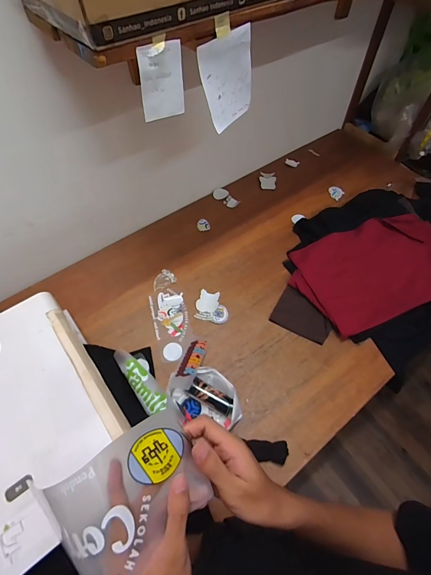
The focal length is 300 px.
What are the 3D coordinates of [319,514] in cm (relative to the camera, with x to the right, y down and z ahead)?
(11.4, 24.9, 33.3)

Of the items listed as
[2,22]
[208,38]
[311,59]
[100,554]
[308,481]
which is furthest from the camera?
[308,481]

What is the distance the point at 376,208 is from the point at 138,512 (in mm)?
1196

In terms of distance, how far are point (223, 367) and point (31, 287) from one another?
695 mm

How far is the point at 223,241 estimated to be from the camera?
1094 millimetres

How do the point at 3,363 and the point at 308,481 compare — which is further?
the point at 308,481

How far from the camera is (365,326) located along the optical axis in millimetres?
903

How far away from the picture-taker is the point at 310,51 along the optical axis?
3.796ft

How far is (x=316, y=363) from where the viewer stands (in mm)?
869

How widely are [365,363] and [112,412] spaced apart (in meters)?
0.682

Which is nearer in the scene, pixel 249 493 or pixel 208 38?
pixel 249 493

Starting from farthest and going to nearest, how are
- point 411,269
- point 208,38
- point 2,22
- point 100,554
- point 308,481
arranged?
point 308,481 → point 411,269 → point 2,22 → point 208,38 → point 100,554

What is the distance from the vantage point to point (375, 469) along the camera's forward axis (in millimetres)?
1414

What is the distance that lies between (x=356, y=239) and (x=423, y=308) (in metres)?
0.299

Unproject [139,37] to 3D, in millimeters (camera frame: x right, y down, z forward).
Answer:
(-109, -361, 440)

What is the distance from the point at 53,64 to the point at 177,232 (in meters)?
0.568

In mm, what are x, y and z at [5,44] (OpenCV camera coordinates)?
(-474, -548, 687)

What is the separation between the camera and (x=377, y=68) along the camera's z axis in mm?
1299

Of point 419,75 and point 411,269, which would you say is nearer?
point 411,269

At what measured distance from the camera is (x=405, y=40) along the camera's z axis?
1.284 metres

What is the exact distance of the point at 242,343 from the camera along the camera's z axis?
89.5 cm

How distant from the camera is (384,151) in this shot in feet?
4.355

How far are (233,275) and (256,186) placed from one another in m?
0.445
